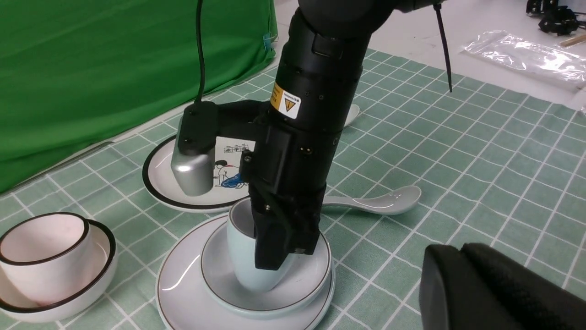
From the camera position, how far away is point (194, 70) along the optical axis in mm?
740

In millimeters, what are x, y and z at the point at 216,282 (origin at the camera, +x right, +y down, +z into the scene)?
(-73, 105, 389)

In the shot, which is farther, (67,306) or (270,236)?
(67,306)

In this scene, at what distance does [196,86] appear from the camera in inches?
29.69

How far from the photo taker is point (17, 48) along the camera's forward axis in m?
0.519

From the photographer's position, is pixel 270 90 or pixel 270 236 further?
pixel 270 90

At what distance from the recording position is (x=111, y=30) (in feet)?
1.981

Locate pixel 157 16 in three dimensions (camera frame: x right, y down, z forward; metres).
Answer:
(-0.215, -0.240, 0.650)

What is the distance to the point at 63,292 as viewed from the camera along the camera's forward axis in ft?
1.243

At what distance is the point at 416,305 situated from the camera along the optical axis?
16.55 inches

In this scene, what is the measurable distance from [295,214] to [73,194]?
14.91 inches

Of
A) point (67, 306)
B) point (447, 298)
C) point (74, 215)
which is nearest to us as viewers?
point (447, 298)

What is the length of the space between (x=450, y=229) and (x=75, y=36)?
1.816 feet

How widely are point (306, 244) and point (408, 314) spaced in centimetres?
16.3

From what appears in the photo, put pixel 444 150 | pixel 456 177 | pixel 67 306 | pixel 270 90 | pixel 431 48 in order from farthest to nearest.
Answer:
pixel 431 48 → pixel 270 90 → pixel 444 150 → pixel 456 177 → pixel 67 306

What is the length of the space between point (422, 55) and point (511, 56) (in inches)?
7.32

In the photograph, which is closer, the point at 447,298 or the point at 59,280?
the point at 447,298

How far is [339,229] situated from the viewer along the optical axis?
502 millimetres

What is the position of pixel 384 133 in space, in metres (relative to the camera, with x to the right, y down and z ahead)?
(0.144, -0.060, 0.667)

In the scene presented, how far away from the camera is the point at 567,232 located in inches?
19.43

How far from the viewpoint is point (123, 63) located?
634 mm

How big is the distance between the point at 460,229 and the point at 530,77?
0.479 meters

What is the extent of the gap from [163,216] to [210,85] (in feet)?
1.083
